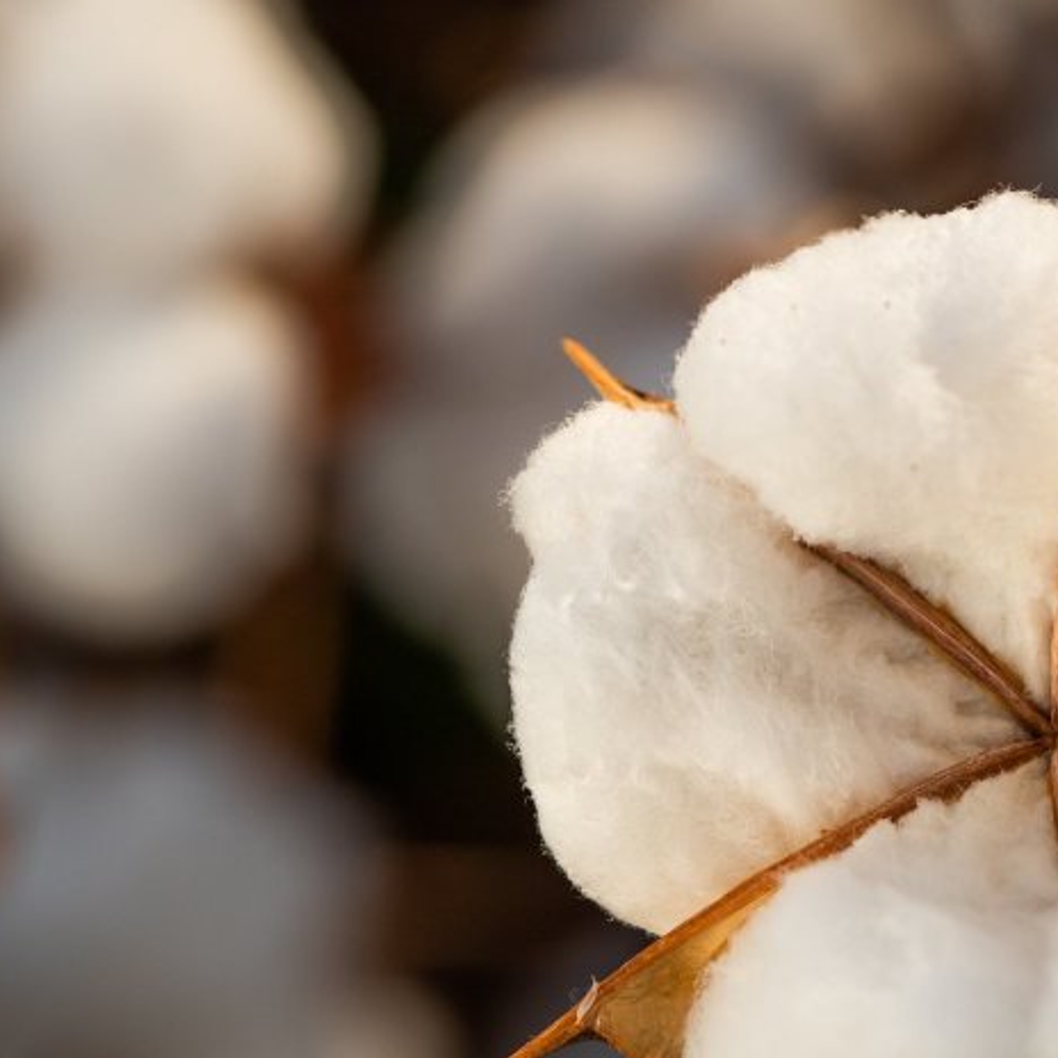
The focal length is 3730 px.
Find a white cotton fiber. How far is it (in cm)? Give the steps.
Location: (703, 673)
Opposite edges: (534, 454), (822, 828)
Apparent size = sqrt((822 - 534)^2 + (828 - 454)^2) = 472 px
Real size ≈ 3.2 cm
Depth = focal length * real size / apparent size = 3730 * 3.2 / 472 = 25.3 cm
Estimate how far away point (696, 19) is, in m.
0.516
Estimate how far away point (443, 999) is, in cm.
50.6
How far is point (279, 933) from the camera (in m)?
0.471
